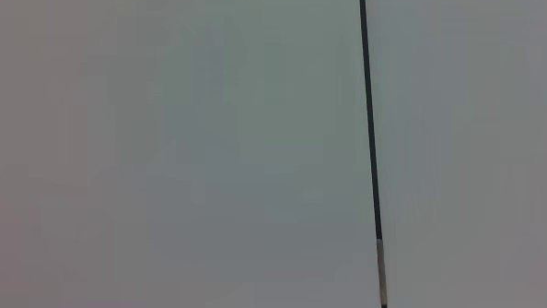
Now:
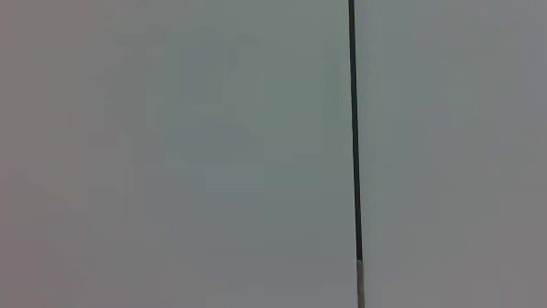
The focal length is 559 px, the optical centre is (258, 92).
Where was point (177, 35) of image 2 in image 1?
[189, 26]
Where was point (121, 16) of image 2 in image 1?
[133, 9]
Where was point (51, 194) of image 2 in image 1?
[73, 186]
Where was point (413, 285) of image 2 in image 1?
[433, 262]
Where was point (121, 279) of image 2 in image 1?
[145, 267]
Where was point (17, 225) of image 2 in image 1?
[42, 218]
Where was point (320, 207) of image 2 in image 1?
[337, 190]
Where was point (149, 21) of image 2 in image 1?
[161, 13]
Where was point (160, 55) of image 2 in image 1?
[174, 46]
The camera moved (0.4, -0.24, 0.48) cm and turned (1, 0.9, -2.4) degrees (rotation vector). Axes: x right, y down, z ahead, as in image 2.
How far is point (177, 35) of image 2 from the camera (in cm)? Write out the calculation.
Match in image 1: (189, 26)
Lens distortion: small
With the camera's turn undone = (189, 26) rotated by (-1, -0.9, 2.4) degrees = (183, 33)
Disparity in x = 183 - 177 = 6 px, too small to triangulate
Depth: about 41.8 cm
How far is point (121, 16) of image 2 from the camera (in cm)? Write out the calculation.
Match in image 1: (133, 9)
Lens distortion: small
With the camera's turn undone = (133, 9) rotated by (-1, -0.9, 2.4) degrees = (127, 13)
Disparity in x = 127 - 121 = 6 px, too small to triangulate
Depth: about 41.9 cm
